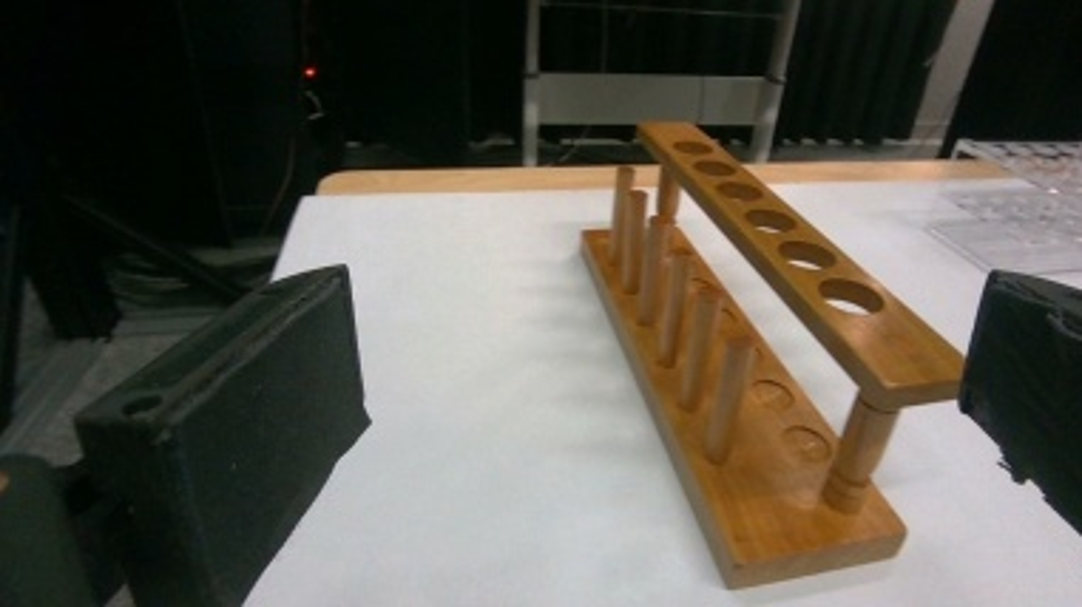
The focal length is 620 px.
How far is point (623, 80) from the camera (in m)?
1.810
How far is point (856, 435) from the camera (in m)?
0.205
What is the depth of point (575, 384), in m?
0.293
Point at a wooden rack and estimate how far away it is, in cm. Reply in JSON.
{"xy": [796, 514], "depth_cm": 22.0}
